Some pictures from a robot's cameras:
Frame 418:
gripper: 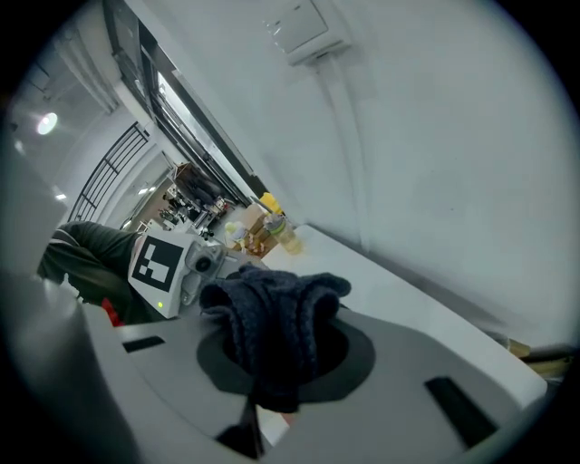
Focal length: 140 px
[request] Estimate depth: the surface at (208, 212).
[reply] About 2940 millimeters from the camera.
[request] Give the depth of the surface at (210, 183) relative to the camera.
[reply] That's 2521 millimeters.
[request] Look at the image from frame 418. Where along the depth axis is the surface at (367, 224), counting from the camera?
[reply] 354 millimeters or so.
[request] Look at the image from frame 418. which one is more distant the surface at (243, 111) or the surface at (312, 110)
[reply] My answer is the surface at (243, 111).
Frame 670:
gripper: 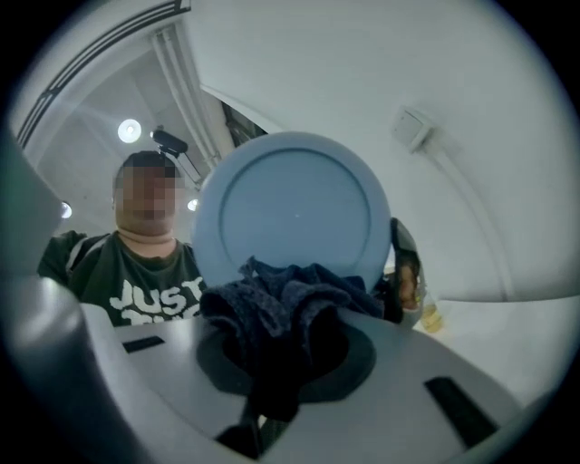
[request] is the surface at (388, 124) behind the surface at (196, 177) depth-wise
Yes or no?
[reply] no
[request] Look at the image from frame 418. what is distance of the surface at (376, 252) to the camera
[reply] 428 millimeters, roughly.
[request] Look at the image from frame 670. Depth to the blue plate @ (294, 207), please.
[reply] Depth: 132 millimeters.
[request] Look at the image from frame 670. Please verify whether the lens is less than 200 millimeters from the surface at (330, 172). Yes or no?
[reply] yes
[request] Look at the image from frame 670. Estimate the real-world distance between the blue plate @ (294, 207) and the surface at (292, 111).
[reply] roughly 658 millimeters
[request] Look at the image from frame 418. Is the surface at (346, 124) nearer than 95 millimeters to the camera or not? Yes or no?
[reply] no
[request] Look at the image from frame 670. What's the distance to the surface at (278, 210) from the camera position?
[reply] Around 131 millimeters.
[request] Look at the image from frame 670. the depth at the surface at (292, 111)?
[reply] Around 515 millimeters.
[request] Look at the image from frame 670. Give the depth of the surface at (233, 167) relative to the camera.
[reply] It's about 127 millimeters away.
